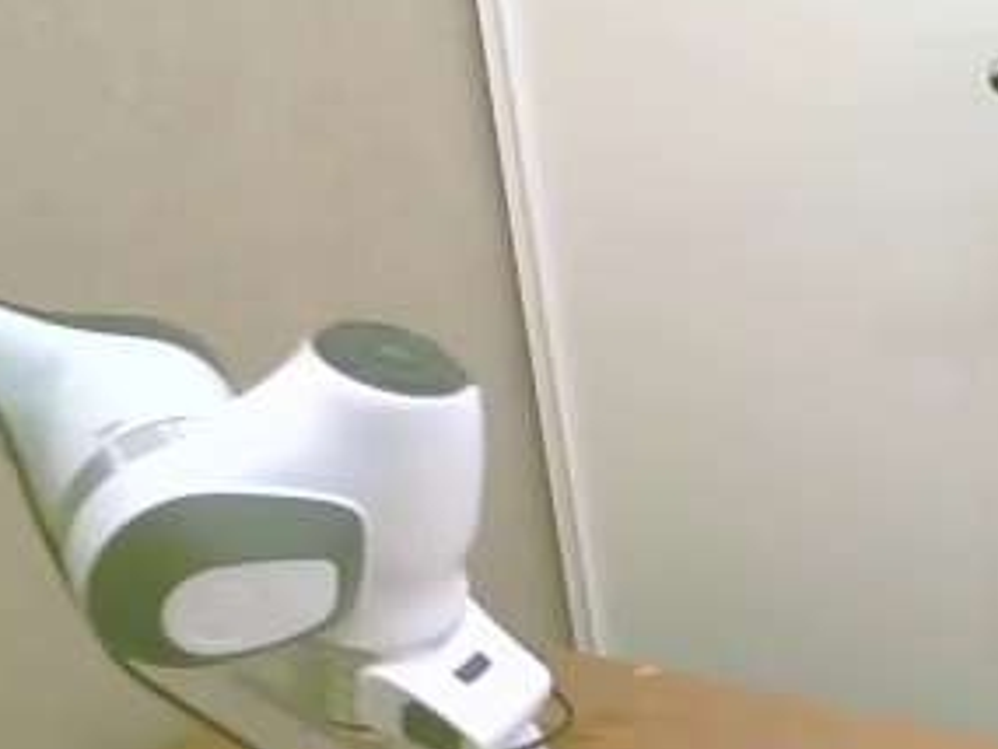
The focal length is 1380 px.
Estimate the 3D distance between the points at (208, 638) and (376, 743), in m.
0.150
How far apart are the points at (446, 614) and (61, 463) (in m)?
0.178
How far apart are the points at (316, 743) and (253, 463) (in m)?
0.202
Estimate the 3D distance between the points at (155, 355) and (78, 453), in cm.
6.8
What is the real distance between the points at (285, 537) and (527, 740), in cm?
17.7
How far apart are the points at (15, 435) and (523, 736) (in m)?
0.264
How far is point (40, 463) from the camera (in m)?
0.579
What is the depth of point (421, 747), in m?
0.639
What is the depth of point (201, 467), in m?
0.538
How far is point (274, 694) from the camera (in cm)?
69.3
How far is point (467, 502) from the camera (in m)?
0.610
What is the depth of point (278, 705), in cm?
69.3
